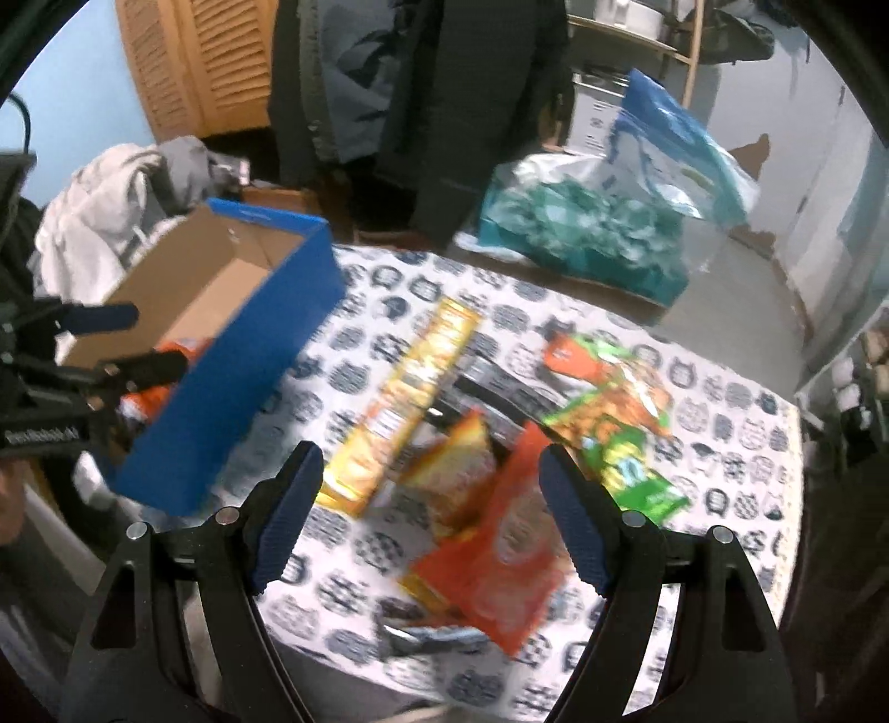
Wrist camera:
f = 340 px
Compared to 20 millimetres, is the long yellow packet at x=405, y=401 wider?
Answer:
Yes.
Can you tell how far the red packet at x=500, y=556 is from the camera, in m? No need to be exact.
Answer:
0.18 metres.
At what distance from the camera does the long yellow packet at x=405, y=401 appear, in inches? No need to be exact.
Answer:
11 inches.
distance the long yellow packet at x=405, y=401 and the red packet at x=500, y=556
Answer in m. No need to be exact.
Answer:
0.15 metres.
